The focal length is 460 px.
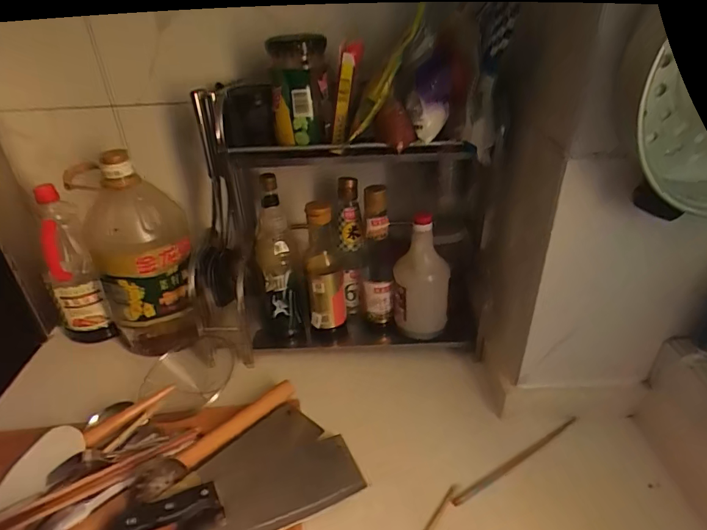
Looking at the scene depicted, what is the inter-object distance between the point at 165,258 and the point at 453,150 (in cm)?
46.6

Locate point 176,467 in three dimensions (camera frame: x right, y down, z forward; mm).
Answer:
(-224, 256, 586)

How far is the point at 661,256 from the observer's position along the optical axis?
1.793ft

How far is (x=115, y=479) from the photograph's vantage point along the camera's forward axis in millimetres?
563

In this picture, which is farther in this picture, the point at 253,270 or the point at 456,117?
the point at 253,270

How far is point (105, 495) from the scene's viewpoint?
555 mm

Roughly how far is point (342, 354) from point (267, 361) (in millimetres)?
128

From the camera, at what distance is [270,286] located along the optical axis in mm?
748

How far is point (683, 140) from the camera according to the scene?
1.562ft

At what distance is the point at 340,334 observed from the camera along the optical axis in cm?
81.0

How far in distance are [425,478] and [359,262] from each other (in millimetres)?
369

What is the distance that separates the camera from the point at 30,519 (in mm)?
516

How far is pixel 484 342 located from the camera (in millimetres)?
748

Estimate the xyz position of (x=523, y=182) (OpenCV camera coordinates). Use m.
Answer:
(0.247, -0.119, 0.672)

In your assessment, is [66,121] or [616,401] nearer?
[616,401]

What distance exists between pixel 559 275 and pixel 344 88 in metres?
0.364

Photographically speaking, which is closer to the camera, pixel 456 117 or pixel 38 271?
pixel 456 117

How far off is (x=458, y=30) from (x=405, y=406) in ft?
1.784

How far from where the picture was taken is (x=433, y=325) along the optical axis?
763 millimetres

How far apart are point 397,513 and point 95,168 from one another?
0.654 m

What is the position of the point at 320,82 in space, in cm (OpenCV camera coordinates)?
(-4.3, -23.8, 60.5)
